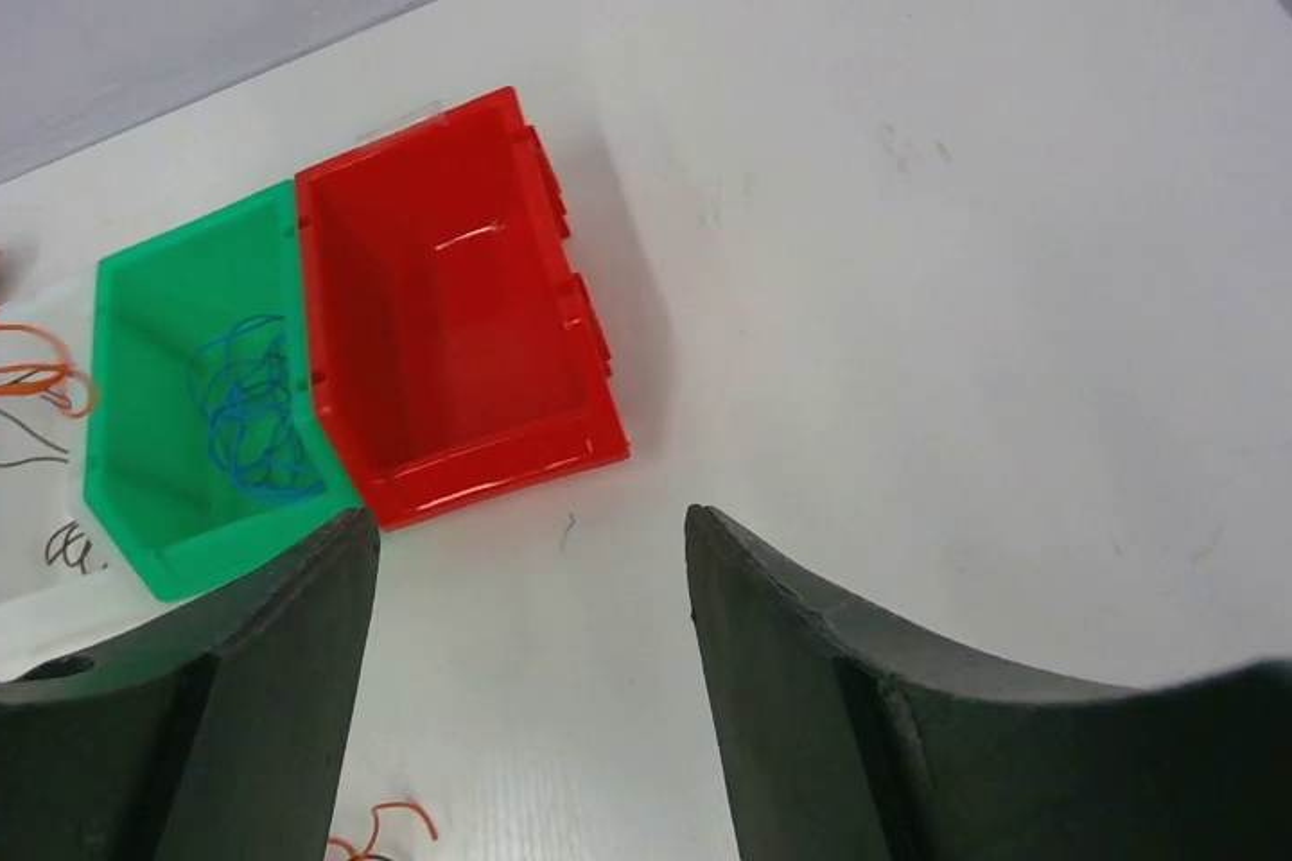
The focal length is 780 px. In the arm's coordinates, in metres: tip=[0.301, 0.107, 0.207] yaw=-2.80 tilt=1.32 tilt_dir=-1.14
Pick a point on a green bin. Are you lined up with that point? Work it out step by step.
Green bin: at (128, 287)
Where the gripper would land if lowered vertically: (685, 658)
Error right in the image ≈ -0.268 m
Error up in the image ≈ 0.192 m
Image right, in the arm's axes = (cos(yaw), sin(yaw)) = (cos(-2.80), sin(-2.80)) = (-0.942, -0.335)
Image up, in the arm's axes = (-sin(yaw), cos(yaw)) = (0.335, -0.942)
Move = error right * image right + error up * image up = -0.268 * (-0.942, -0.335) + 0.192 * (0.335, -0.942) = (0.317, -0.091) m
Target = tip + move = (0.301, 0.107) + (0.317, -0.091) = (0.618, 0.016) m
Length of the move = sqrt(0.317^2 + (-0.091)^2) = 0.330 m
Lined up (within 0.02 m)? 0.330 >= 0.02, so no
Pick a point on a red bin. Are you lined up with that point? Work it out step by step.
Red bin: at (411, 140)
Where the gripper would land if lowered vertically: (685, 658)
Error right in the image ≈ -0.102 m
Error up in the image ≈ 0.237 m
Image right, in the arm's axes = (cos(yaw), sin(yaw)) = (cos(-2.80), sin(-2.80)) = (-0.942, -0.335)
Image up, in the arm's axes = (-sin(yaw), cos(yaw)) = (0.335, -0.942)
Move = error right * image right + error up * image up = -0.102 * (-0.942, -0.335) + 0.237 * (0.335, -0.942) = (0.175, -0.189) m
Target = tip + move = (0.301, 0.107) + (0.175, -0.189) = (0.476, -0.082) m
Length of the move = sqrt(0.175^2 + (-0.189)^2) = 0.258 m
Lined up (within 0.02 m)? 0.258 >= 0.02, so no
